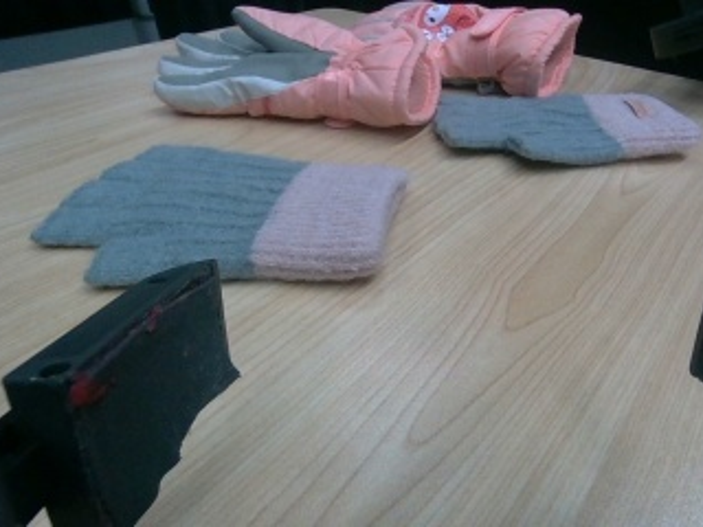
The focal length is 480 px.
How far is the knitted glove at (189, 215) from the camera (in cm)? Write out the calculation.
Physical size ≈ 15.7 cm
Opposite edges: (46, 218), (393, 211)
Size in the image = √((393 - 46)² + (218 - 211)²) = 347 px
Depth = focal length × physical size / size in the image = 480 × 15.7 / 347 = 21.7 cm
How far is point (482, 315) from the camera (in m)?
0.18
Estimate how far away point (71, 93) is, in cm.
36.2
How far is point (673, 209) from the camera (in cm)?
24.6
